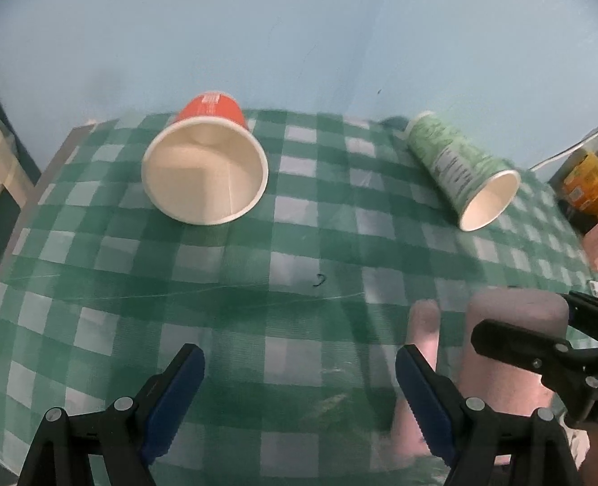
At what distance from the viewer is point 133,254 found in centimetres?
18.1

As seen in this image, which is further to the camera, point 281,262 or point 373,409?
point 281,262

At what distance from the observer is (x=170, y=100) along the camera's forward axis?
0.282 metres

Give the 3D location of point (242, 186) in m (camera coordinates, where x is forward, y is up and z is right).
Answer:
(0.204, 0.043, -0.043)

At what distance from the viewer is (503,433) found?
0.162 ft

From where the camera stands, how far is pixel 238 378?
14.9 centimetres

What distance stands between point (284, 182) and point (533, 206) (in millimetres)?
415

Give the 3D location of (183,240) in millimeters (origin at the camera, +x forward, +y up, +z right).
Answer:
(195, 4, -86)

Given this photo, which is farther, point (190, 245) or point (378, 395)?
point (190, 245)

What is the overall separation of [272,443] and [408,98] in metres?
0.392

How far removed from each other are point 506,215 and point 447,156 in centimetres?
15.4

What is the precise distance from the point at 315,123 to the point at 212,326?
25.8 centimetres

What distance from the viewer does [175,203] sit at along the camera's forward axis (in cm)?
19.3

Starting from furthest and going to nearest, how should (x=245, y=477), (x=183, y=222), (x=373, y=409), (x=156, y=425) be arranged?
(x=183, y=222) → (x=373, y=409) → (x=245, y=477) → (x=156, y=425)

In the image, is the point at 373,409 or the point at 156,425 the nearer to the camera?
the point at 156,425

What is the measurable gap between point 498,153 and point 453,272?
0.324 meters

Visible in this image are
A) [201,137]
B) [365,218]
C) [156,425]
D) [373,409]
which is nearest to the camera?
[156,425]

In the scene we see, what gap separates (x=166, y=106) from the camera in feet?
0.945

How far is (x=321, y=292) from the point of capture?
19.1 centimetres

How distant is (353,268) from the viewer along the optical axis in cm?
20.7

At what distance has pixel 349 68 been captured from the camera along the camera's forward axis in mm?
277

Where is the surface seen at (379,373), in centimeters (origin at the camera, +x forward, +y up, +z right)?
(16.5, -8.6, 5.5)

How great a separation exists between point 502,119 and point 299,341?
1.454 feet
